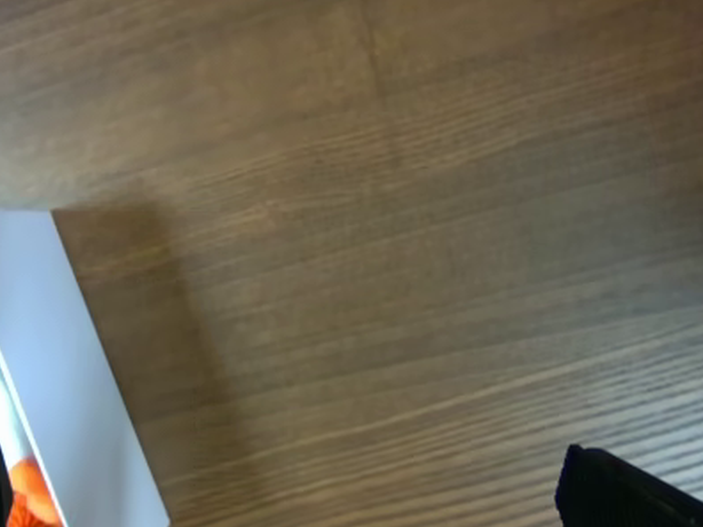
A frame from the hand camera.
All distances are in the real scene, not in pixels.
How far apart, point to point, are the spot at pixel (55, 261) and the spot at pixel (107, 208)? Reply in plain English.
A straight line from the spot at pixel (55, 261) to the spot at pixel (107, 208) would be 40 millimeters long.

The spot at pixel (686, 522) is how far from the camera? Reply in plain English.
Relative to the camera, the spot at pixel (686, 522) sits at a depth of 71 millimeters.

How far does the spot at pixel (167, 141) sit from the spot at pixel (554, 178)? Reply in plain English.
Measured point to point, the spot at pixel (554, 178) and the spot at pixel (167, 141) are 209 millimeters apart.

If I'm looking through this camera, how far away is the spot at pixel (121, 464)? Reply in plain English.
Relative to the camera, the spot at pixel (121, 464) sits at a depth of 287 millimeters.

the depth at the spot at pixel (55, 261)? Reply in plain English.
Along the camera's viewing axis, the spot at pixel (55, 261) is 294 millimeters out.

